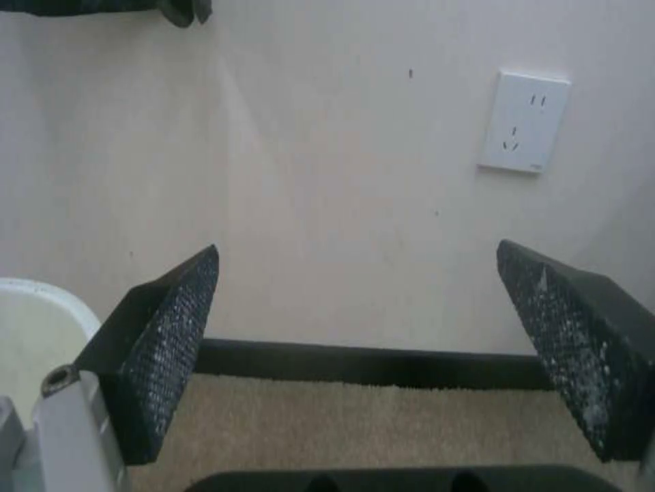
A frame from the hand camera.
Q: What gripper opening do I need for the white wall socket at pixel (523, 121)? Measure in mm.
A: 88 mm
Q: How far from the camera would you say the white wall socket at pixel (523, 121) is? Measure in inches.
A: 16.0 in
